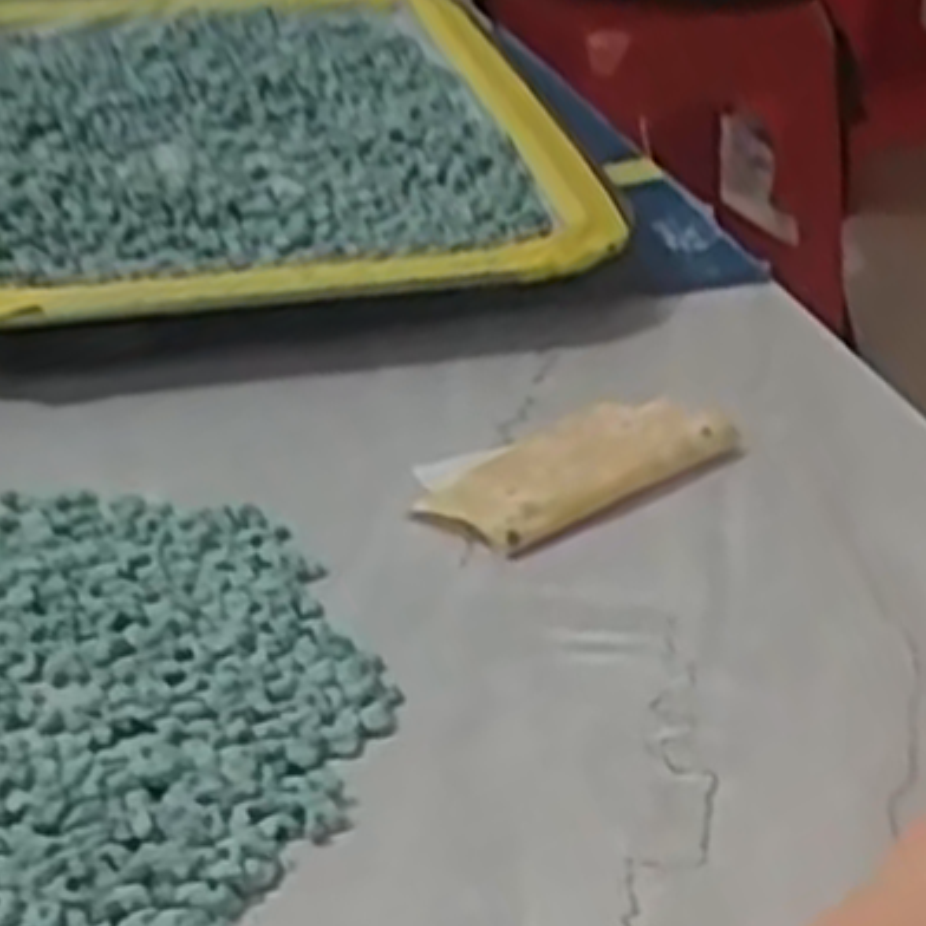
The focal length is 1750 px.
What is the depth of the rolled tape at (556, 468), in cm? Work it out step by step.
Edges: (412, 512), (738, 434)
Physical size ≈ 7.5 cm
Size in the image = √((738 - 412)² + (512 - 434)²) = 335 px
Distance = focal length × physical size / size in the image = 1750 × 7.5 / 335 = 39.2 cm
